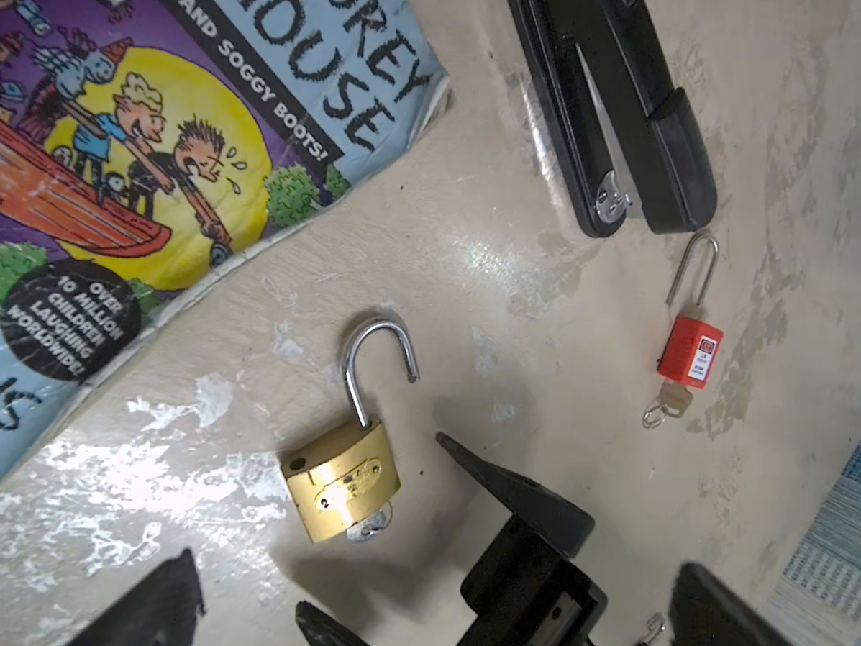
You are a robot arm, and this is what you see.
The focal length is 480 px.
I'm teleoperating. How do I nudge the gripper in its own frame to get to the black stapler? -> Right: 2.7 inches / up: 3.8 inches / forward: 6.8 inches
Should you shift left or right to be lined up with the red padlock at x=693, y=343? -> Right
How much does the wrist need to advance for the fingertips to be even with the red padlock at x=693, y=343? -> 9.7 inches
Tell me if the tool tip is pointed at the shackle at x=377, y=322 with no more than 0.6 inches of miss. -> No
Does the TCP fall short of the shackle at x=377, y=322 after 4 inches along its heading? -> Yes
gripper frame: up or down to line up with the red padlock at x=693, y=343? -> Down
